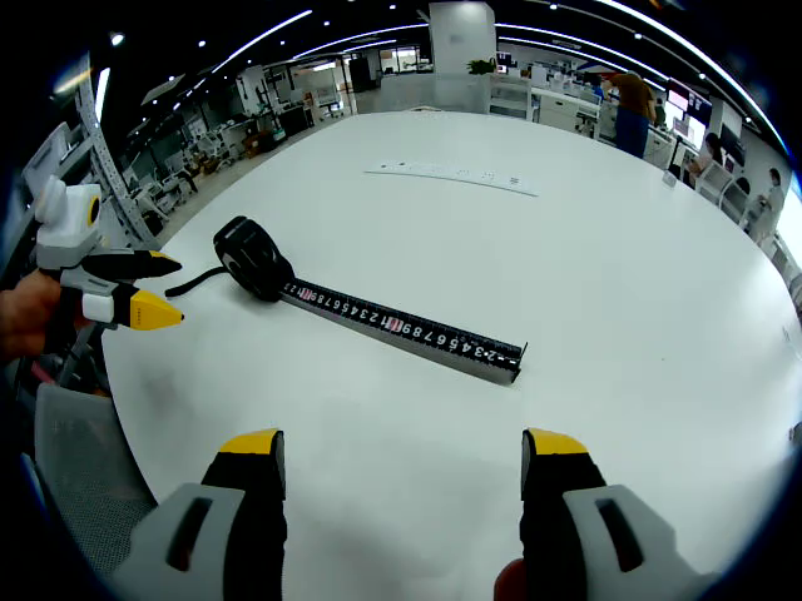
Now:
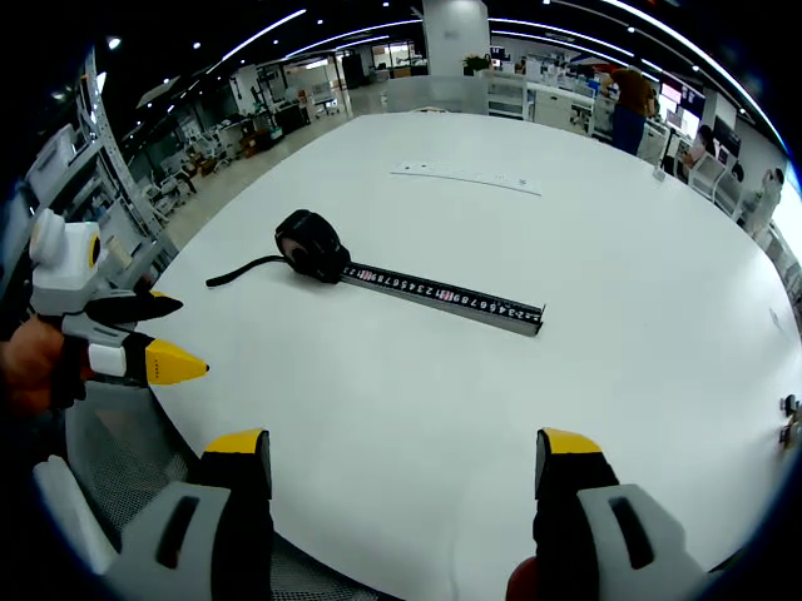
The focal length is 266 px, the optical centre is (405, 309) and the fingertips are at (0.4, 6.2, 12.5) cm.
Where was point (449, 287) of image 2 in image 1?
[397, 313]
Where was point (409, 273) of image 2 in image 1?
[352, 294]
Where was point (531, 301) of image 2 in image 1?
[508, 336]
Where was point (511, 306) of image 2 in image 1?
[480, 342]
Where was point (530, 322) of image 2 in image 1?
[504, 368]
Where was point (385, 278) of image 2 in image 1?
[325, 299]
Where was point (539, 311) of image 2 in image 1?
[518, 351]
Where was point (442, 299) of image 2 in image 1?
[389, 330]
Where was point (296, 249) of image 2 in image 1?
[231, 262]
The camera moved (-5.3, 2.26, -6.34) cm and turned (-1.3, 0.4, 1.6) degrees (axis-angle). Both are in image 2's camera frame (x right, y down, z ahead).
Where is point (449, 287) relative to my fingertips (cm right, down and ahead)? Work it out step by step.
Same point in image 1: (397, 313)
Lens distortion: small
Without the rotation = (397, 313) rotated by (1.3, -0.4, -1.6) degrees = (395, 307)
Parallax in x = 395 - 449 = -54 px
Pixels from centre = 395 - 405 = -10 px
Depth = (focal length × move right - pixels from centre × move ahead) / parallax = (266 × (-5.3) - (-10) × (-6.34)) / (-54) = (-1409.8 - 63.4) / (-54) = -1473.2 / (-54) = 27.3 cm
Right of the camera = (x - centre x) × depth / focal length = (449 - 405) × 27.3 / 266 = 4.5 cm
Down from the camera = (y - centre y) × depth / focal length = (287 - 309) × 27.3 / 266 = -2.3 cm
From the fingertips = (right, down, depth) - fingertips = (4.5, -2.3, 27.3) - (0.4, 6.2, 12.5) = (4.1, -8.5, 14.8) cm
Between the fingers? no
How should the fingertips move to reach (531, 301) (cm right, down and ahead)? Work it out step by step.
Same point in image 1: (508, 336)
Lens distortion: too large to triangulate
Depth ≈ 27.5 cm
Right of the camera ≈ 14.2 cm
Down from the camera ≈ -0.9 cm
From the fingertips = (right, down, depth) - fingertips = (14.2, -0.9, 27.5) - (0.4, 6.2, 12.5) = (13.8, -7.1, 15.0) cm
Between the fingers? no
